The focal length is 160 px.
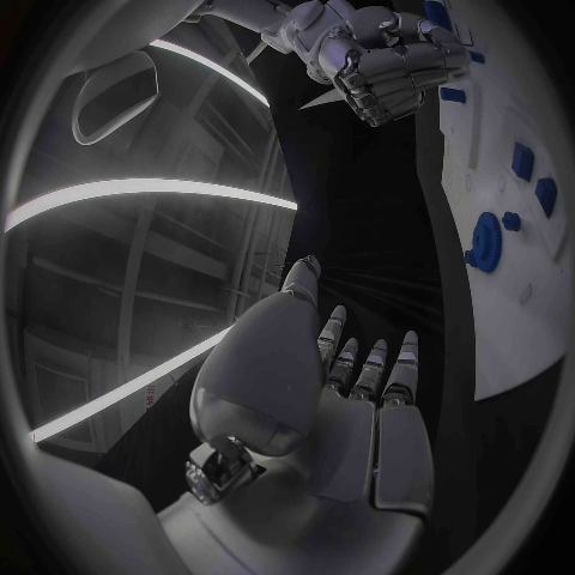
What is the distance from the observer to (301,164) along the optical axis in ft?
5.007

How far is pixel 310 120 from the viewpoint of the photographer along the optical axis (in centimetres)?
117.1

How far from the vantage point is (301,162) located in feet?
4.949

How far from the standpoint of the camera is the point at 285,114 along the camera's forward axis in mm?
1262
